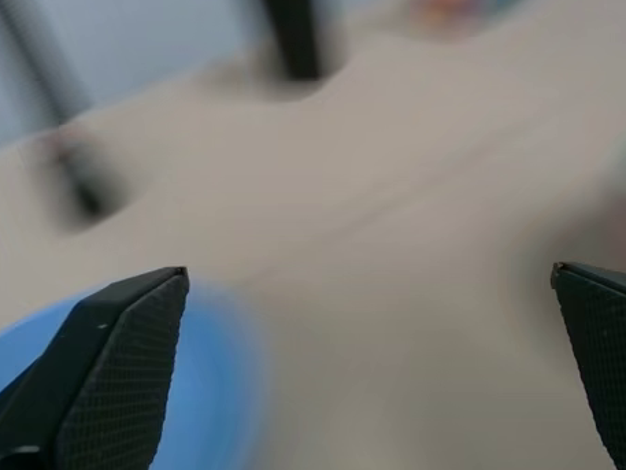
* **distance camera to pixel (77,362) (mm):** 64
* **farther target (pixel (403,221), pixel (514,3)):** pixel (514,3)
* **depth reading for pixel (400,202) (mm):** 344
* **pixel (514,3) / pixel (277,40) distance (mm):** 269
* **depth reading for pixel (422,198) (mm):** 342
* **real distance pixel (422,198) to pixel (403,221) (mm):** 25
* **nearer item, pixel (155,395) vs pixel (277,40):** pixel (155,395)
